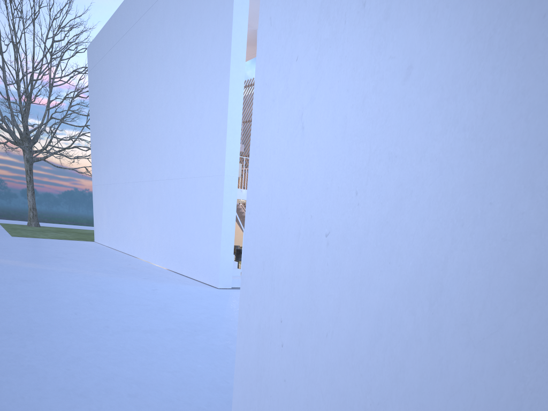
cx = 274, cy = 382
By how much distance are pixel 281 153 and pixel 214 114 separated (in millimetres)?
5236

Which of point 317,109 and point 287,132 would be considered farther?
point 287,132

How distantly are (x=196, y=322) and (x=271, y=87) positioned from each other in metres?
2.86

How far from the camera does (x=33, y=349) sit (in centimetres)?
274

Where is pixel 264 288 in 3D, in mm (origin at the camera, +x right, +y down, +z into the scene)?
(-27, -257, 1207)

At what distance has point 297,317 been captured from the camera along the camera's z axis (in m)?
1.09

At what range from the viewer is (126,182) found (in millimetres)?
8823

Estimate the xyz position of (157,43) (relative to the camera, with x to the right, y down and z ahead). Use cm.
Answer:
(-178, -520, 675)

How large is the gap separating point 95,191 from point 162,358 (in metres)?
10.2

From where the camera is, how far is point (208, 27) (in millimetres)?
5365

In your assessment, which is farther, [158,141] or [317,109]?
[158,141]

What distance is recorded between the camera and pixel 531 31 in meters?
0.58

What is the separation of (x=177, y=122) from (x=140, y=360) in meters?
5.25

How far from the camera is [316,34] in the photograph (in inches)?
36.6

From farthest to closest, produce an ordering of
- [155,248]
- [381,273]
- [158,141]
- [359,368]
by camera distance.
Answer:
[155,248] > [158,141] > [359,368] > [381,273]

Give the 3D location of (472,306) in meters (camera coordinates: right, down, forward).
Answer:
(0.31, -0.12, 0.70)

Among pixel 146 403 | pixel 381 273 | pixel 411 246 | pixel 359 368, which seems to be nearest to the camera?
pixel 411 246

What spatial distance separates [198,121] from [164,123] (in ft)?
4.35

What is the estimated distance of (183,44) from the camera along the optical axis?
19.6 ft

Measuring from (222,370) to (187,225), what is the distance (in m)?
4.54

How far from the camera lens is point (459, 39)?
67cm

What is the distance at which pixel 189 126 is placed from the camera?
6113 mm

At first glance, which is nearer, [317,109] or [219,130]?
[317,109]
